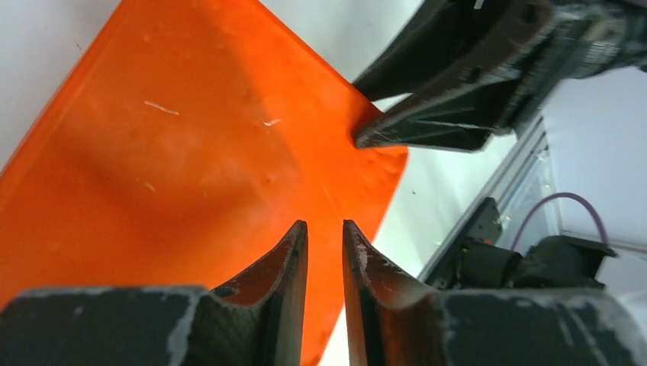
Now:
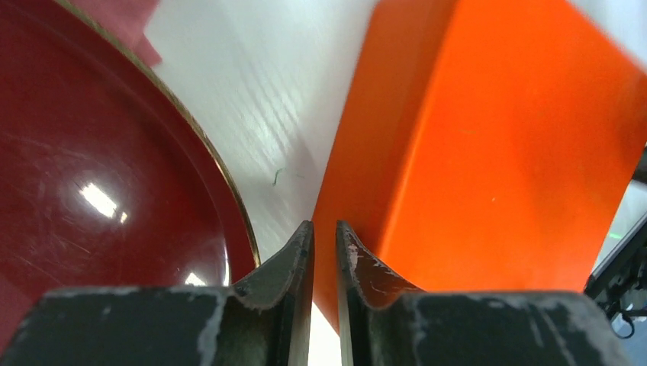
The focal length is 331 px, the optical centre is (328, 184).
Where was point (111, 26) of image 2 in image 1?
out of view
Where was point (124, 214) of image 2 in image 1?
out of view
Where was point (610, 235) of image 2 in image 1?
[430, 242]
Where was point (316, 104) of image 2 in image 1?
out of view
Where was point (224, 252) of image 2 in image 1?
out of view
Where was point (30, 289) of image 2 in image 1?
out of view
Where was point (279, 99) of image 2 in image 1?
out of view
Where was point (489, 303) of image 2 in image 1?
on the gripper
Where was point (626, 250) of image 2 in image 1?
[447, 253]
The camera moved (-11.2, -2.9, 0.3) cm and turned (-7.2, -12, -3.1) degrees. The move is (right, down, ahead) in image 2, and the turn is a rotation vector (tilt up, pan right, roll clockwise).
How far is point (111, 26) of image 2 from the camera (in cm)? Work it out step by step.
In image 1: out of view, so can't triangulate
Depth: about 11.8 cm
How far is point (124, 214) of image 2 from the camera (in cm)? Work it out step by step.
In image 1: out of view, so can't triangulate
Depth: about 14.1 cm
